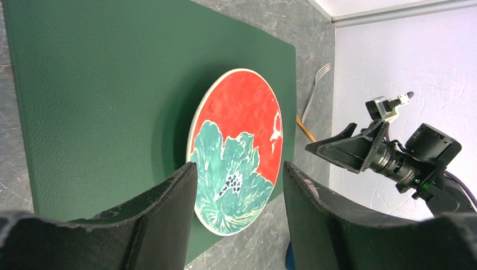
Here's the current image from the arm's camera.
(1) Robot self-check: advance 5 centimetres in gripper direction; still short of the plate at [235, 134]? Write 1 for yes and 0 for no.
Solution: 1
